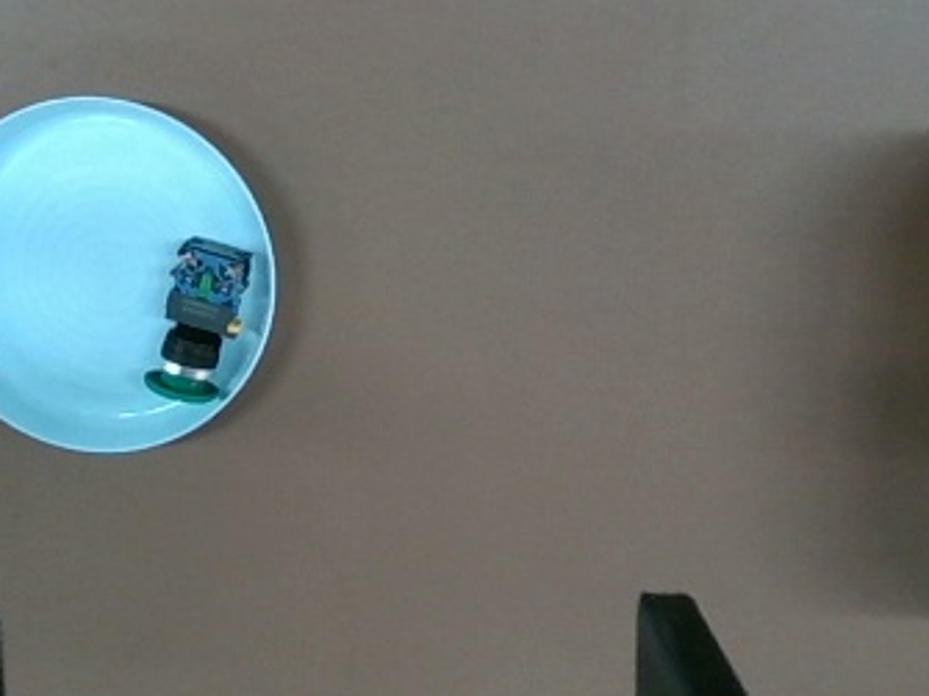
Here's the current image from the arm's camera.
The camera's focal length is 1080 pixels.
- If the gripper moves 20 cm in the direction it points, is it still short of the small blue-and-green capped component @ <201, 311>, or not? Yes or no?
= Yes.
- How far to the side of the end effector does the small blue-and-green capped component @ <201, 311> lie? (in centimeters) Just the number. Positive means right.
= -8.5
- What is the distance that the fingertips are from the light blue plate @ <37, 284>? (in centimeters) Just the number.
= 43.7
